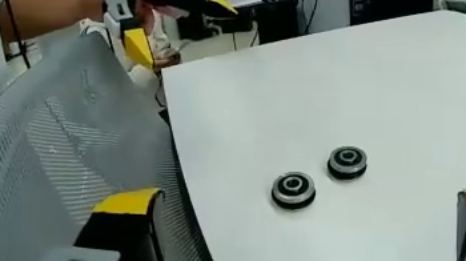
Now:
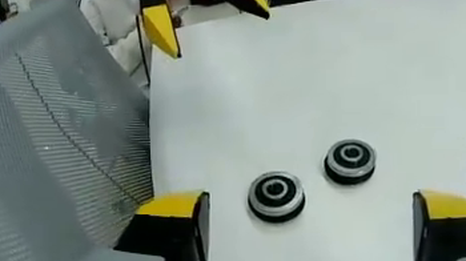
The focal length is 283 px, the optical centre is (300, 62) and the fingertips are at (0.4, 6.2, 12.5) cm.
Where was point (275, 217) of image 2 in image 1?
[294, 204]
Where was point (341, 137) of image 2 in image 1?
[339, 145]
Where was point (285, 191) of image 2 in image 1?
[300, 184]
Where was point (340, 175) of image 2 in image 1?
[339, 172]
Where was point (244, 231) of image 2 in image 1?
[269, 217]
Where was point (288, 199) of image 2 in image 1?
[303, 190]
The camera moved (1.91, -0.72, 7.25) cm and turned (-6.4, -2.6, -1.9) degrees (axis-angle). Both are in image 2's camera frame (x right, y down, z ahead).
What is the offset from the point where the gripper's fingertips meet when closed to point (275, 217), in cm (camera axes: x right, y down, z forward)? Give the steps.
Same point in image 1: (294, 204)
Lens distortion: large, but it has little effect on this depth
Without the rotation = (294, 204) rotated by (6.4, 2.6, 1.9) degrees = (303, 166)
Parallax in y = 166 - 217 = -51 px
Pixels from centre = 166 - 62 = 104 px
Depth = (focal length · move down - pixels from centre · move ahead) / parallax = (283 · (-0.72) - 104 · 7.25) / (-51) = (-203.76 - 754) / (-51) = -957.76 / (-51) = 18.8 cm
Right of the camera ≈ -1.9 cm
Down from the camera ≈ 11.6 cm
From the fingertips = (right, down, depth) - fingertips = (-1.9, 11.6, 18.8) - (0.4, 6.2, 12.5) = (-2.3, 5.4, 6.3) cm
If I closed now, would that point be between the fingertips? no
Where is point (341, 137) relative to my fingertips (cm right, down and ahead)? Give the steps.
Same point in image 1: (339, 145)
Lens distortion: too large to triangulate
Estimated depth ≈ 27.5 cm
Right of the camera ≈ 4.1 cm
Down from the camera ≈ 7.6 cm
From the fingertips = (right, down, depth) - fingertips = (4.1, 7.6, 27.5) - (0.4, 6.2, 12.5) = (3.7, 1.4, 15.0) cm
If I closed now, would that point be between the fingertips? no
